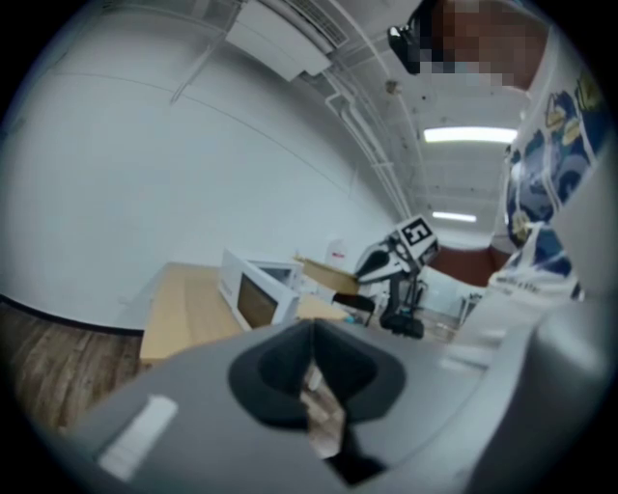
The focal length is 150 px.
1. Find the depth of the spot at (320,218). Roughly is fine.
It's 2.0 m away.
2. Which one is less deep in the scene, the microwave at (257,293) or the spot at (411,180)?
The microwave at (257,293), by the look of it.
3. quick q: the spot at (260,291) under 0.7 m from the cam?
yes
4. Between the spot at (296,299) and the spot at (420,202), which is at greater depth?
The spot at (420,202) lies farther out.
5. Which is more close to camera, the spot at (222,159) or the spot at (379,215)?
That would be the spot at (222,159).
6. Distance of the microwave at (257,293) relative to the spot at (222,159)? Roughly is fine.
~1.3 m
